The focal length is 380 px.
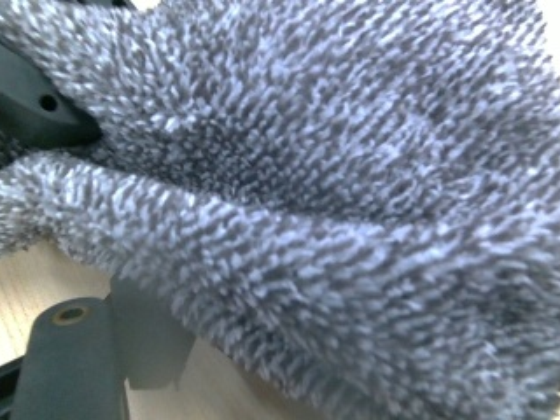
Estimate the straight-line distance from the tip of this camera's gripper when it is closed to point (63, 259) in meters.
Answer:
0.079

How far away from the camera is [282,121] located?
6.4 centimetres

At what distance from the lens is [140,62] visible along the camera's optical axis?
70 mm

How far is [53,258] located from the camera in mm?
115

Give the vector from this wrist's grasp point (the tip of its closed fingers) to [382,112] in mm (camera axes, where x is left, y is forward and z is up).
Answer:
(-1, -50, 22)

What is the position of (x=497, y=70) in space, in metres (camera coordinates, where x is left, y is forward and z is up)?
(-0.036, 0.060, 0.023)

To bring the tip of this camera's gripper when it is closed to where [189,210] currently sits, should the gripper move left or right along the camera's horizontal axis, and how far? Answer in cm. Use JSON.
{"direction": "left", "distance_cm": 2.9}

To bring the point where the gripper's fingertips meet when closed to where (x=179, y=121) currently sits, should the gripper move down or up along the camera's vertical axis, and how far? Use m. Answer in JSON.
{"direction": "up", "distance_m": 0.023}

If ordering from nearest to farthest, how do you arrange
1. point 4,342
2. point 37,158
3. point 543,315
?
point 543,315
point 37,158
point 4,342

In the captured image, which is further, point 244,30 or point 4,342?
point 4,342

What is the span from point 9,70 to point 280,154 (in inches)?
1.89

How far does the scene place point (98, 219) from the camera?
0.217 ft

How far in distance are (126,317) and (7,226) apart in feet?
0.126

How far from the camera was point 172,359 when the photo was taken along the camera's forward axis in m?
0.075

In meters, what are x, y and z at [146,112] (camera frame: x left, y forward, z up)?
(0.025, 0.072, 0.018)

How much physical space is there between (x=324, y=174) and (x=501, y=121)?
0.097ft

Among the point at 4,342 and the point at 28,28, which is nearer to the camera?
the point at 28,28

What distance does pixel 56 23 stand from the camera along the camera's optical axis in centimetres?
6.8

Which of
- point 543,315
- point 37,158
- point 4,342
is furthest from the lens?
point 4,342

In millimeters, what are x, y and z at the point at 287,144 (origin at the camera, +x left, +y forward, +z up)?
(-1, 65, 11)

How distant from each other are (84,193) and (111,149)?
1.3 cm

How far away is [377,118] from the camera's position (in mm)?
62

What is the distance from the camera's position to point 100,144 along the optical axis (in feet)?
0.255

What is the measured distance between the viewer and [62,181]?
70mm

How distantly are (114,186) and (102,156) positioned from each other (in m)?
0.015

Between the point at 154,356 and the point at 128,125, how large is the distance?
0.043 metres
